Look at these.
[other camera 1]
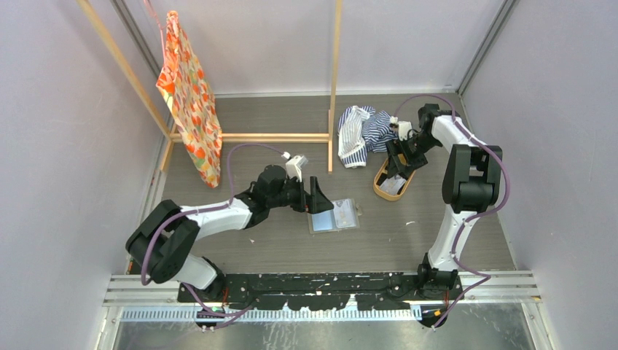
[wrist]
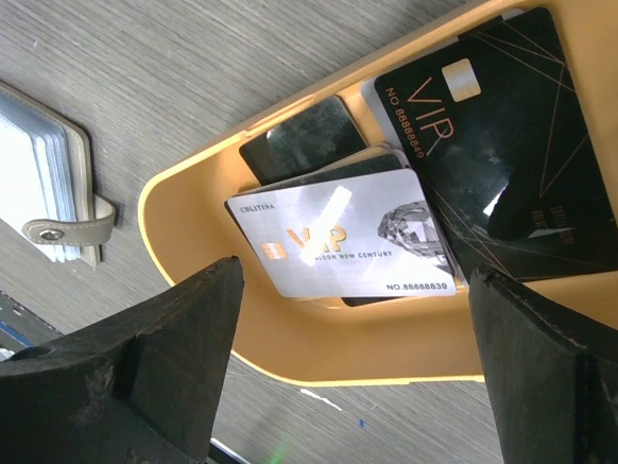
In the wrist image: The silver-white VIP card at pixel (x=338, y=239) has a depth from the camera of 0.174 m.
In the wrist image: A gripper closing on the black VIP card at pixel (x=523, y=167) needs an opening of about 0.051 m.
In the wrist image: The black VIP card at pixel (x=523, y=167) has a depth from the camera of 0.140 m.
